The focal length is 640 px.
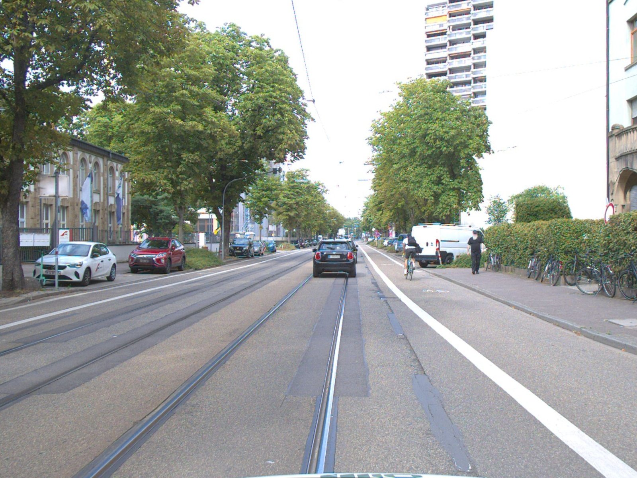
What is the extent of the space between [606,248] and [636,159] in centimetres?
883

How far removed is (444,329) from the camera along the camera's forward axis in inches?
427

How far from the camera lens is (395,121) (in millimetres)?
62355

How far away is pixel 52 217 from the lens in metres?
42.7

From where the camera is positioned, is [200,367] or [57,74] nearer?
[200,367]

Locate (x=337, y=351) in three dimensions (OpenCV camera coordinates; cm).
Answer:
(27, 149, 895)

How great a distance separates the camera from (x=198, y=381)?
23.3 feet

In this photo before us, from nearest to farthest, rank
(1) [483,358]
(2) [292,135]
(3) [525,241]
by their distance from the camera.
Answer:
(1) [483,358], (3) [525,241], (2) [292,135]

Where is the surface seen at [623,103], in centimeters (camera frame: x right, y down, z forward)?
(1397, -591, 2898)

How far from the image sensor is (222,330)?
1090cm

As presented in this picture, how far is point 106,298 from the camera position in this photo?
1759 centimetres

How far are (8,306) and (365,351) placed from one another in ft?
37.0

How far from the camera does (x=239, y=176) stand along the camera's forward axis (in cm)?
4773

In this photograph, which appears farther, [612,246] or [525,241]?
[525,241]

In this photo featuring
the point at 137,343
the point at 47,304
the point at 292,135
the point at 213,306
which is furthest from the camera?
the point at 292,135

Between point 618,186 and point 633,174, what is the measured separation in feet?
2.80

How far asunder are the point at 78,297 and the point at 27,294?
136 centimetres

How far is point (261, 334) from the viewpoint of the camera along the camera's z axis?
411 inches

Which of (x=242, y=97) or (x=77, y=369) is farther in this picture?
(x=242, y=97)

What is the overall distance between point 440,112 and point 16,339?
3794 cm

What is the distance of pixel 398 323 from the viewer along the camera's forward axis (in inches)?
463

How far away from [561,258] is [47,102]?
15724mm

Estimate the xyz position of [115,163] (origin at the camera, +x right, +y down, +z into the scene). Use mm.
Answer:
(-16846, -5938, 53944)
